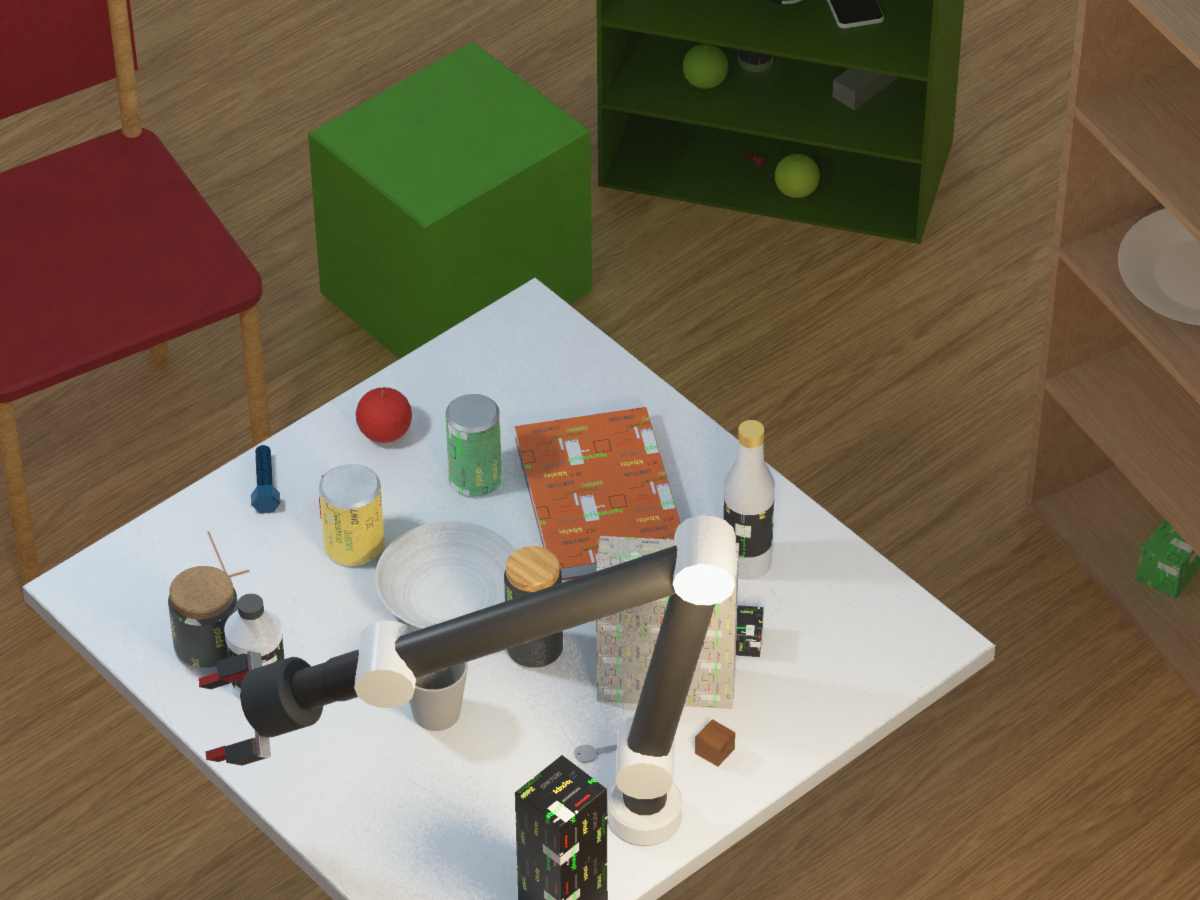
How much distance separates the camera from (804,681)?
15.127 ft

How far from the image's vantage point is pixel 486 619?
13.736ft

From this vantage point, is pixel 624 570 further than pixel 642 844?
No

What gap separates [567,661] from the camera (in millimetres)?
4634

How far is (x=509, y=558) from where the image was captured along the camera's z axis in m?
4.545

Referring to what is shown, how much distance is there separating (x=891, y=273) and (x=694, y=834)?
1.913m

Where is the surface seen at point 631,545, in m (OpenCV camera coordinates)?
(0.036, 0.109, 4.464)

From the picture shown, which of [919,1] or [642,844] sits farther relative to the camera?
[919,1]

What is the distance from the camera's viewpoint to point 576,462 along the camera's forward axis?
4.829m

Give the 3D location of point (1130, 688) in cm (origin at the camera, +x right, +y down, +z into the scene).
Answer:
(76.0, 34.1, 559.6)

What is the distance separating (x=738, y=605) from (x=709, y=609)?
0.465 m

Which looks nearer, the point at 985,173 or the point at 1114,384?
the point at 1114,384

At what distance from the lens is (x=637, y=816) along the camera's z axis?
14.527 ft

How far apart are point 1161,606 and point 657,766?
1537mm

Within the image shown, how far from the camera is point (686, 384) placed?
6023 millimetres

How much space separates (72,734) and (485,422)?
110.4 cm

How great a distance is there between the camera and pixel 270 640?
14.844 feet
